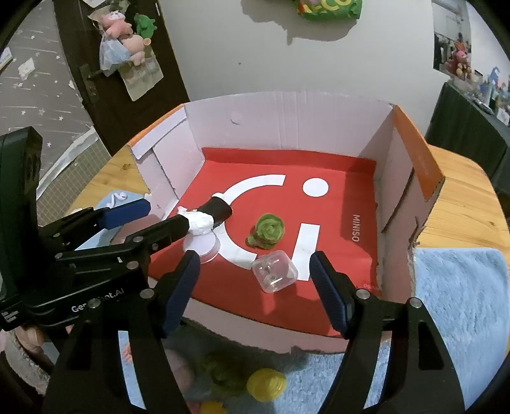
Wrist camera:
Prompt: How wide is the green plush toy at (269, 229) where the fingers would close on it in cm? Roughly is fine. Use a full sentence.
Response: The width across the green plush toy at (269, 229) works out to 3 centimetres.

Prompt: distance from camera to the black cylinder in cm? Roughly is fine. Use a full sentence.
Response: Judging by eye, the black cylinder is 22 centimetres from the camera.

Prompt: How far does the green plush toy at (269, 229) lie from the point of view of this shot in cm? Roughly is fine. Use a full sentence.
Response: From the viewpoint of this photo, the green plush toy at (269, 229) is 18 centimetres away.

